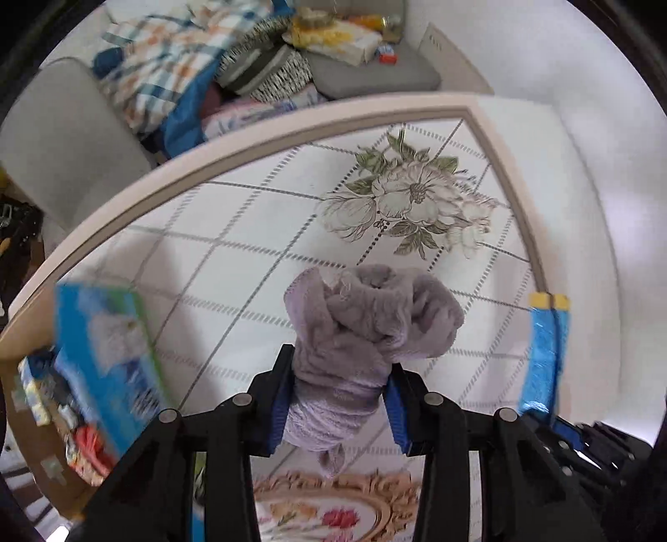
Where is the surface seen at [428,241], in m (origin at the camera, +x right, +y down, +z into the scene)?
(0.083, -0.038, 0.216)

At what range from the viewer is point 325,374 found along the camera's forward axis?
9.4 centimetres

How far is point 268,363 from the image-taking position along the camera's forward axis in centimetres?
19.8

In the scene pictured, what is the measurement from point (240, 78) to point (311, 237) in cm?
60.5

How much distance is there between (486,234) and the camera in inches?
8.77

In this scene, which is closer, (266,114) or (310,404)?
(310,404)

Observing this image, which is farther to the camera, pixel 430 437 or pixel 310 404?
pixel 310 404

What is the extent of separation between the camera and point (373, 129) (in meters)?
0.22

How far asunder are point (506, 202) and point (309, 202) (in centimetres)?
21.5

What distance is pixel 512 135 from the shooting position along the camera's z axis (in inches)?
9.31

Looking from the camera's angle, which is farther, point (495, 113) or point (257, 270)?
point (495, 113)

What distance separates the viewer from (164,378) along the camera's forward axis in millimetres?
187

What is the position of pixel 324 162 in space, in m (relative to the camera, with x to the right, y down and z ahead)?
(-0.009, -0.108, 0.211)

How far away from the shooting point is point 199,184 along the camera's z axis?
199mm

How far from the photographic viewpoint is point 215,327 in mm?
196

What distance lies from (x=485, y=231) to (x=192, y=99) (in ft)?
2.19

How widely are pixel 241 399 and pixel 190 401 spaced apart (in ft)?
0.56

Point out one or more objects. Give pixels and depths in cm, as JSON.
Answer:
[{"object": "floral table", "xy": [234, 259], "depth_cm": 20.0}, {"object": "fuzzy lilac cloth", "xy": [371, 325], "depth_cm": 9.4}]
